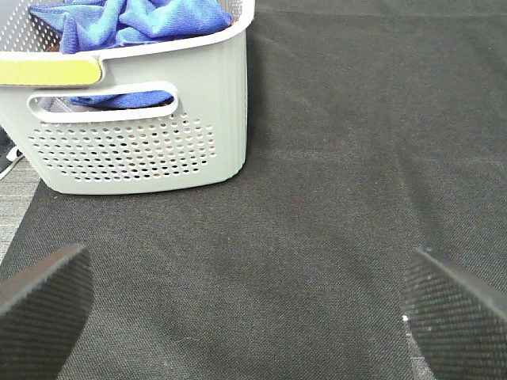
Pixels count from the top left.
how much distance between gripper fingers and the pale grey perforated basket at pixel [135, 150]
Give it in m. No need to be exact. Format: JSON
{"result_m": 0.29}
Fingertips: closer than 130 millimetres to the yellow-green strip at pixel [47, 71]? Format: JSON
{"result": false}
